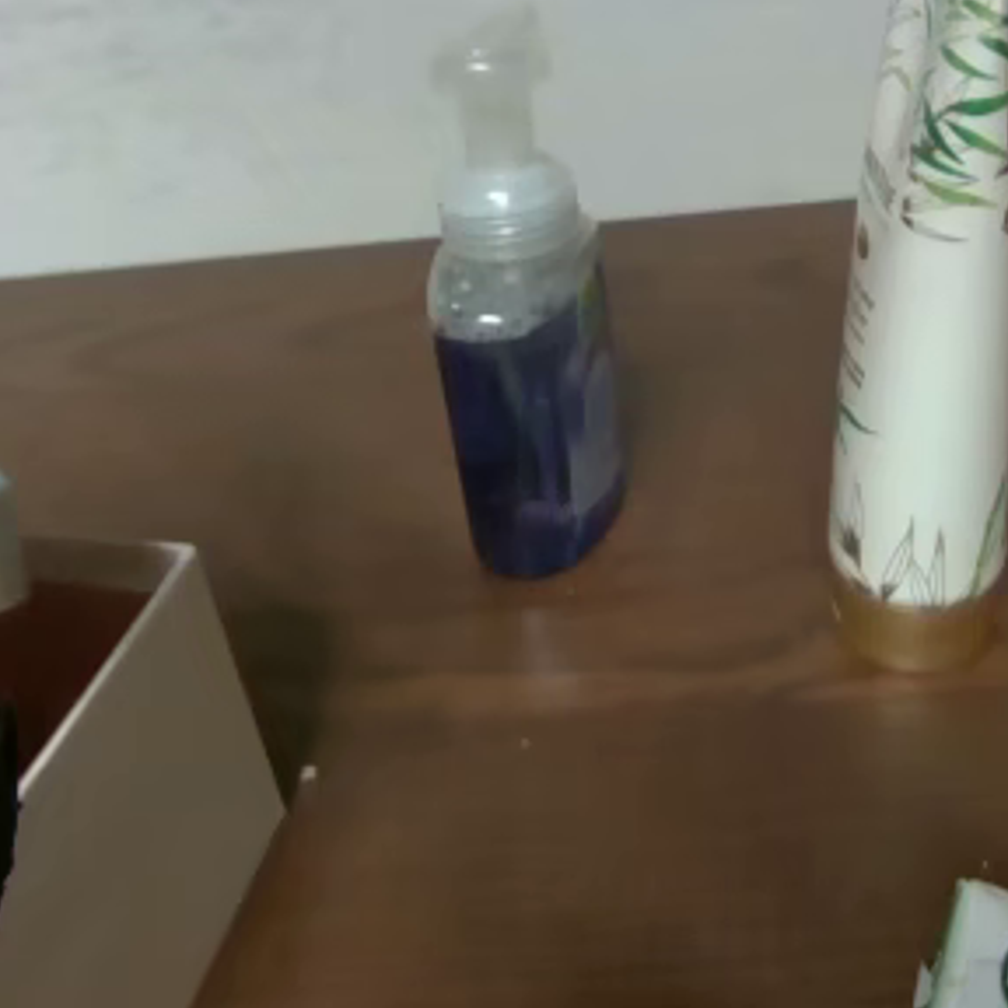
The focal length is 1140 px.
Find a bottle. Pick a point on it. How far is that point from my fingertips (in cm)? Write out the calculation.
Where the fingertips would meet: at (564, 797), depth ≈ 9.5 cm
Bottle: at (519, 299), depth ≈ 32.6 cm
Ahead = object depth - fingertip depth = 32.6 - 9.5 = 23.1 cm
Right of the fingertips ≈ -1.3 cm
Down from the fingertips ≈ -5.8 cm
Straight-line distance = √(ahead² + right² + down²) = √(23.1² + (-1.3)² + (-5.8)²) = 23.9 cm
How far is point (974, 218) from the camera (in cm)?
25.1
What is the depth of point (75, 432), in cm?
48.1
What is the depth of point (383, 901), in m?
0.276
